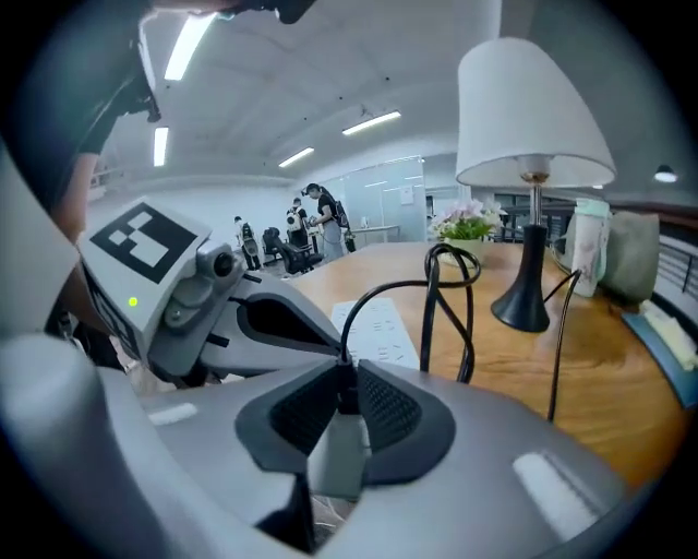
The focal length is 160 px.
Query: Say the depth of the surface at (248, 312). Answer in mm.
Result: 113 millimeters
Query: how far behind the surface at (501, 289), depth-wise, is the surface at (296, 250) (mm)?
Result: 2071 millimeters
Query: What's the camera depth reading for the surface at (372, 207) (mm)?
Result: 3894 millimeters
Query: From the viewpoint of this shot, is the surface at (469, 190) under 2000 millimeters away? Answer yes or no.
Result: No
